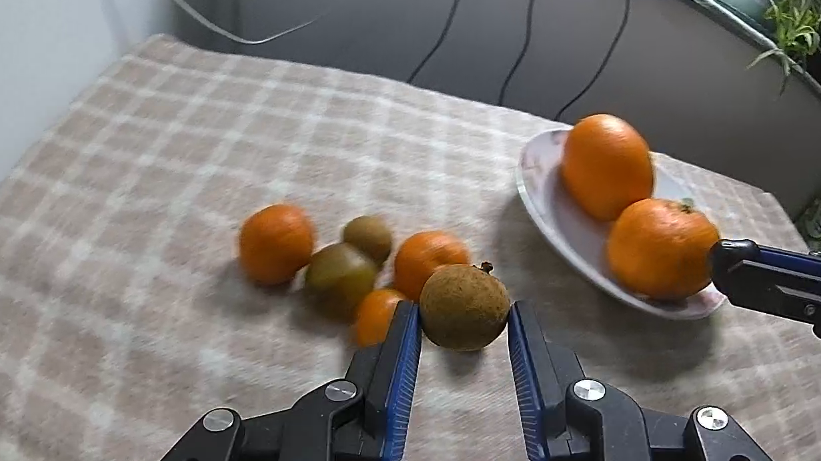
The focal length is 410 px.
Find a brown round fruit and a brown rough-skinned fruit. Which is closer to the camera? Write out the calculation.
Brown round fruit: pixel (341, 277), depth ≈ 17.2 cm
Brown rough-skinned fruit: pixel (463, 301), depth ≈ 11.5 cm
Compare the depths: 11.5 < 17.2
Closer to the camera: brown rough-skinned fruit
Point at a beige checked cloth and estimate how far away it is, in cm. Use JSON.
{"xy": [159, 319], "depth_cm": 14.0}
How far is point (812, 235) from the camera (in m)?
0.69
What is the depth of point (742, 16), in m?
0.49
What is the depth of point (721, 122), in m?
0.56
